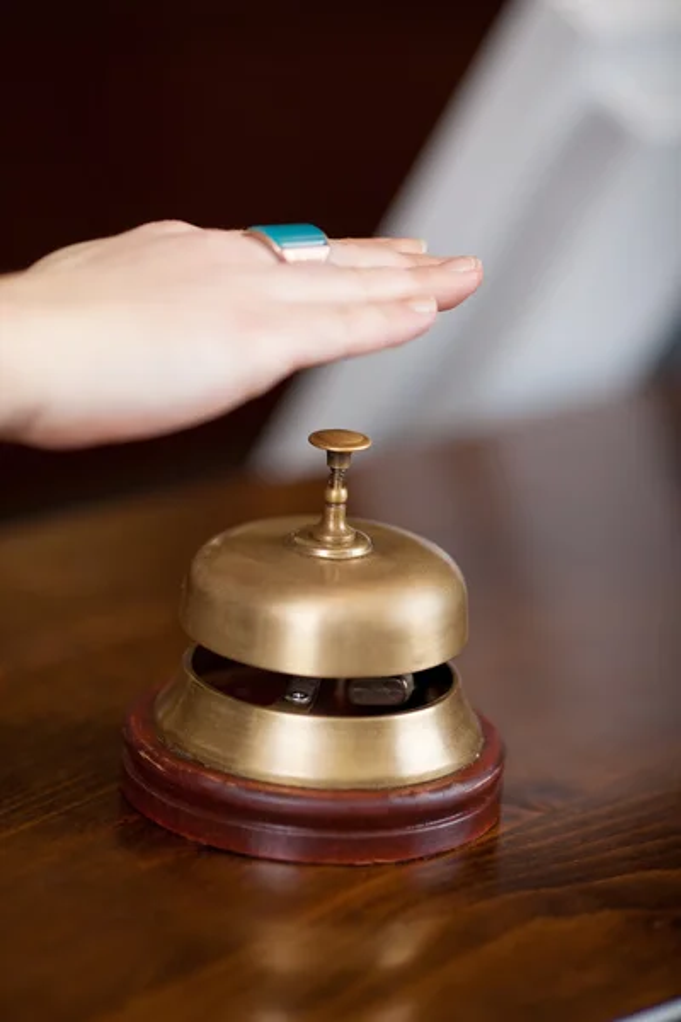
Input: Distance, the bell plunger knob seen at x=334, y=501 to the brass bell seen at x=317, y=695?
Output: 6.3cm
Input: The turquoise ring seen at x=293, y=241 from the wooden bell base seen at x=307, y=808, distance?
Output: 19.8cm
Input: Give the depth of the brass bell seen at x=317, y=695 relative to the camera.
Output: 80.4cm
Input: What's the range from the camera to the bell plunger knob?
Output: 80.4cm
